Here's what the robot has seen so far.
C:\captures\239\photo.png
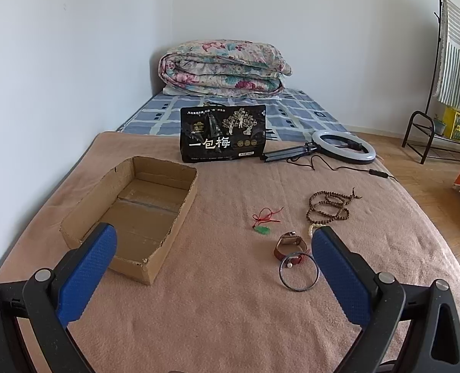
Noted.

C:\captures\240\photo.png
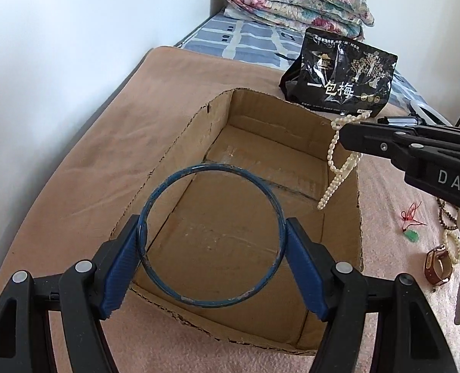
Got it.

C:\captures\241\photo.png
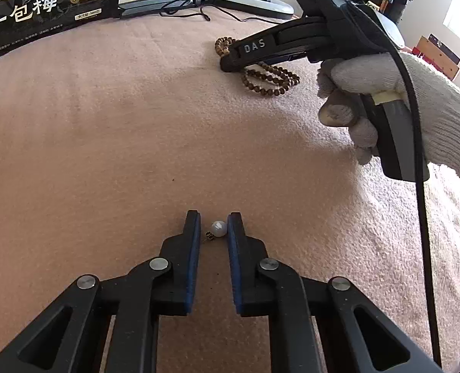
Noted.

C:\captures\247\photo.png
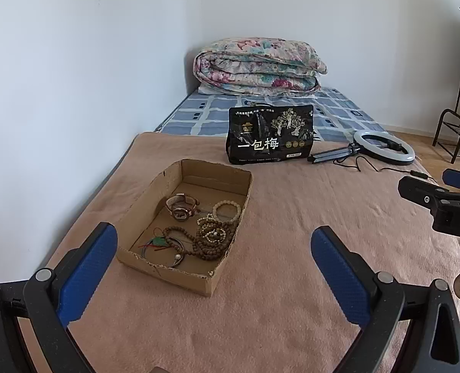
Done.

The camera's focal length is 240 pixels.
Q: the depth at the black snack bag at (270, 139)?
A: 598 mm.
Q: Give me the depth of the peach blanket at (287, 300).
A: 311 mm.
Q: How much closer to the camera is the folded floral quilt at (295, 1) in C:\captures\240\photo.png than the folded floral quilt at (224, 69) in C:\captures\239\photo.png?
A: 399 mm.
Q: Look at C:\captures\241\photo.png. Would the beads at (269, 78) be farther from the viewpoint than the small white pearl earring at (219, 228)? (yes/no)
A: Yes.
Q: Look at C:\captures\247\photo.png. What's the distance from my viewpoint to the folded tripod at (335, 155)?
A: 628 mm.
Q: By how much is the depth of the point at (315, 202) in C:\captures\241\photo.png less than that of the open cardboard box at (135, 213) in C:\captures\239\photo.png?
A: 285 mm.
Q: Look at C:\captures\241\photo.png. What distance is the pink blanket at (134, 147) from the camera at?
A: 142 mm.
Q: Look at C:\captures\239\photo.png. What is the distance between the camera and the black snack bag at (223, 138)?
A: 620 mm.
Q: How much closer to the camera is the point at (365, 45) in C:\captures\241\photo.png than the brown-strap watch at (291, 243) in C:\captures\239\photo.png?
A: 312 mm.
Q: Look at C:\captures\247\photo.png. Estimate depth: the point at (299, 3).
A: 1237 mm.
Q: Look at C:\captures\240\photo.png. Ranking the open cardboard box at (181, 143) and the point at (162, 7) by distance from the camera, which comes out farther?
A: The point at (162, 7).
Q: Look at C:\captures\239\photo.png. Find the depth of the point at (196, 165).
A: 614 mm.
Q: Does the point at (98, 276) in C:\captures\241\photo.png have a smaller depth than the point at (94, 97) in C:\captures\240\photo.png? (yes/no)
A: Yes.
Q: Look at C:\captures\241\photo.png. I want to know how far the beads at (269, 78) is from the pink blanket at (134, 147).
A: 153 mm.
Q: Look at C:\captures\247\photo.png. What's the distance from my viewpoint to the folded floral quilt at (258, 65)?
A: 1141 mm.
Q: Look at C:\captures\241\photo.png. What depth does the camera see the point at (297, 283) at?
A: 72 mm.
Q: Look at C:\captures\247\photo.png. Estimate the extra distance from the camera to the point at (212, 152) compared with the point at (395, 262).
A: 316 mm.
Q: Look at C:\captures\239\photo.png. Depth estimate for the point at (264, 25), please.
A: 1394 mm.
